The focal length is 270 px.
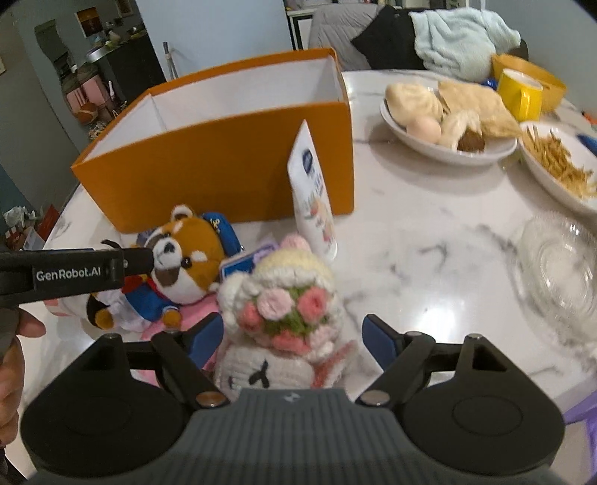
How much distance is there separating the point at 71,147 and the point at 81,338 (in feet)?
7.592

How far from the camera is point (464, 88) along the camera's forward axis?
0.297 metres

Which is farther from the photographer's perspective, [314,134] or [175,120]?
[175,120]

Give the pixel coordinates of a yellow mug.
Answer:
(520, 91)

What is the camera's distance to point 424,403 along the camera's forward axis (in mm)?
53

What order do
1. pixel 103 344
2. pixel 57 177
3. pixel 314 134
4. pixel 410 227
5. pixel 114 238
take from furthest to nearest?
pixel 57 177, pixel 114 238, pixel 410 227, pixel 314 134, pixel 103 344

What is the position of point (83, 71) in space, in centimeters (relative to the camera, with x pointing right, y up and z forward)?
(-143.2, 127.0, 120.5)

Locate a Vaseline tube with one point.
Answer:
(312, 194)

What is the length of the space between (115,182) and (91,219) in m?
0.158

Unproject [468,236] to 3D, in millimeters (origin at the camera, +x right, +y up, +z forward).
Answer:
(168, 18, 227)

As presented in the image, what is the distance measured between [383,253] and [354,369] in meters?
0.103

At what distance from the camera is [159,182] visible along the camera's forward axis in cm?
25.8

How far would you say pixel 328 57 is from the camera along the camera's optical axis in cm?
30.4

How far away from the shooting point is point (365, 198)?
27.7 cm

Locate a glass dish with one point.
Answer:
[560, 272]

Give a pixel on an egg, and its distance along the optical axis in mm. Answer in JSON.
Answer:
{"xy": [424, 128], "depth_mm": 271}

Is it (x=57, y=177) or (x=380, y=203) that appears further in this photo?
(x=57, y=177)

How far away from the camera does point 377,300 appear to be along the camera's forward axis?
210mm

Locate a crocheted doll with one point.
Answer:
[288,299]

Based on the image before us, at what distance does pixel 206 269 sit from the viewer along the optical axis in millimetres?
189

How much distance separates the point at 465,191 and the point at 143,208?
0.362 metres

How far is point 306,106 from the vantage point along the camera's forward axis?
175mm
